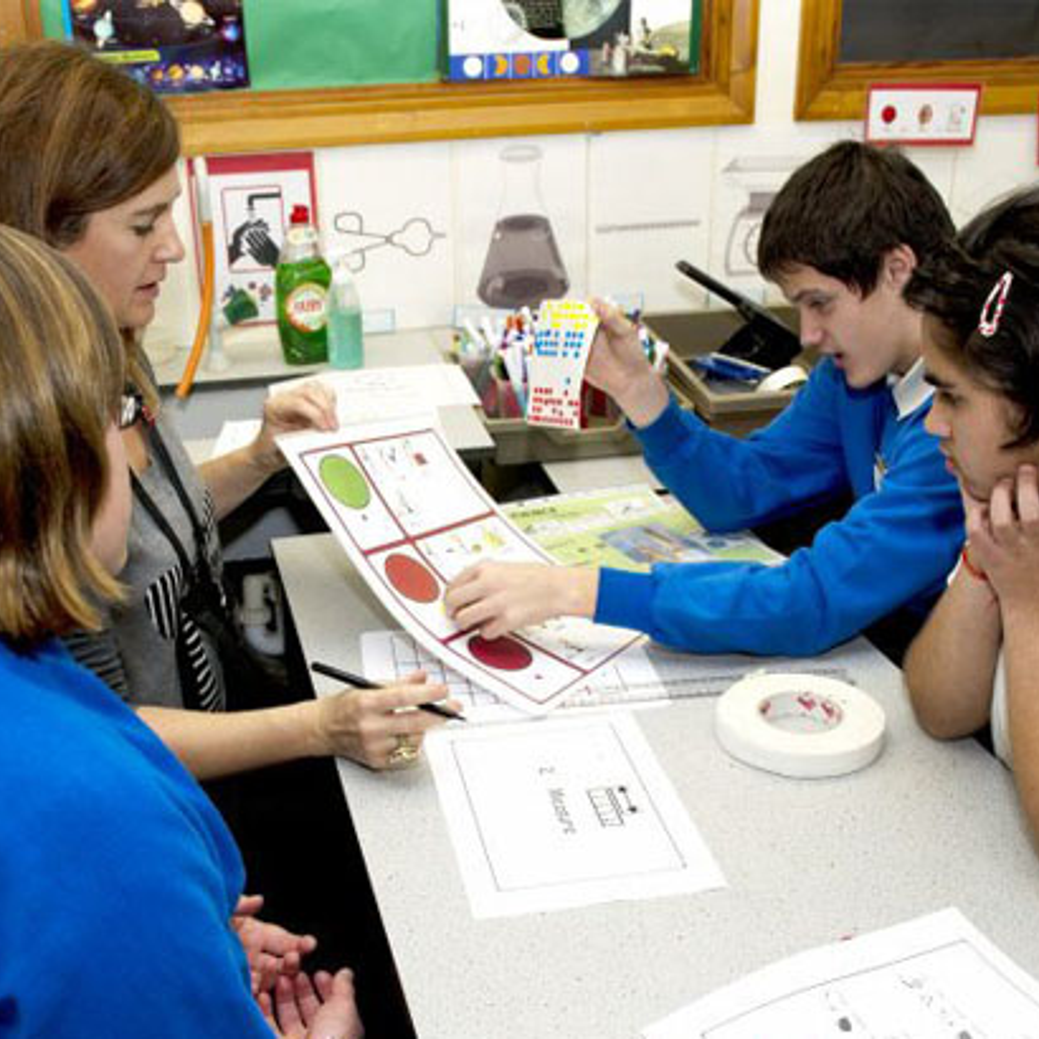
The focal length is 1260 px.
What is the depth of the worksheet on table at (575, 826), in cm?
116.5
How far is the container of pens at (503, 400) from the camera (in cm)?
205.3
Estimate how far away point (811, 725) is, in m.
1.269
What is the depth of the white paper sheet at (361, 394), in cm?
214.5
